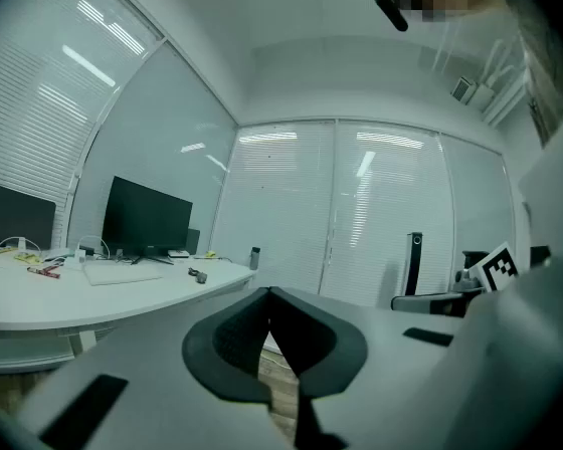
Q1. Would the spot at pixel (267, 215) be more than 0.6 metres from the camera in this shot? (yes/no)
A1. yes

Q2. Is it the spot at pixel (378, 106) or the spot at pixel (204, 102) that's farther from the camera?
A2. the spot at pixel (378, 106)

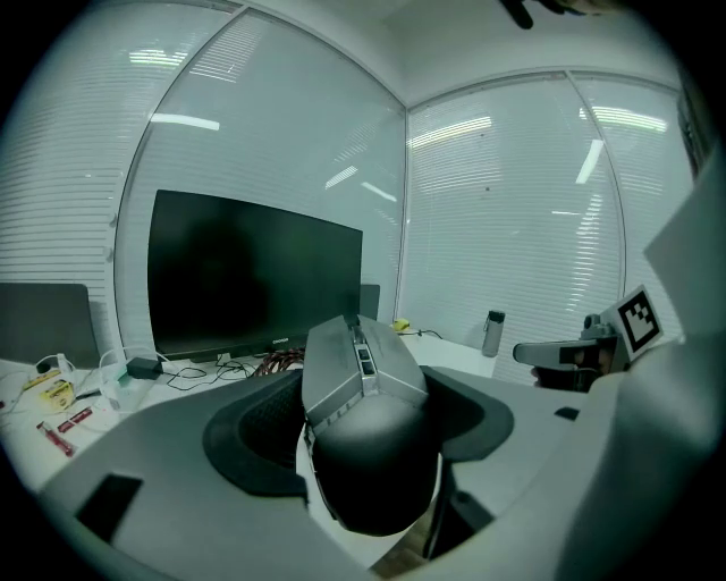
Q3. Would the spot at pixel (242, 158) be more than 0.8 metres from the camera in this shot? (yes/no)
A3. no

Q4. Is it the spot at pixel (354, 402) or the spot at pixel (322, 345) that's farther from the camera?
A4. the spot at pixel (322, 345)

